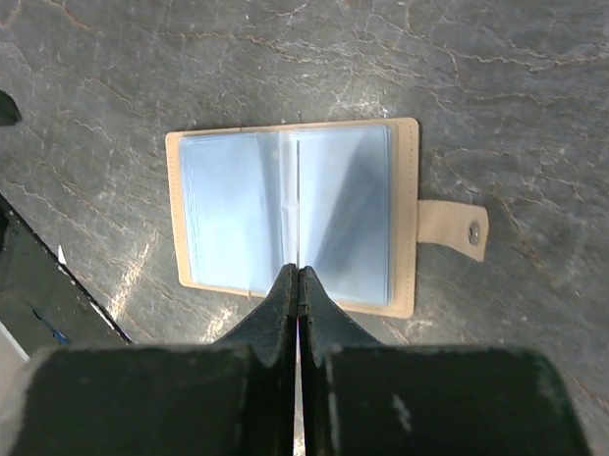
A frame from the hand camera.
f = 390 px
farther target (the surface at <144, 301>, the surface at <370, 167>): surface at <144, 301>
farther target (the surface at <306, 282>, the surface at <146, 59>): surface at <146, 59>
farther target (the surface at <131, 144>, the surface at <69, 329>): surface at <69, 329>
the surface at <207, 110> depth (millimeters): 239
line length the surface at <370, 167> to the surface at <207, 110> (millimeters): 111
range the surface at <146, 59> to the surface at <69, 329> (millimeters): 244
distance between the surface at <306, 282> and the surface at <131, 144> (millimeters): 209
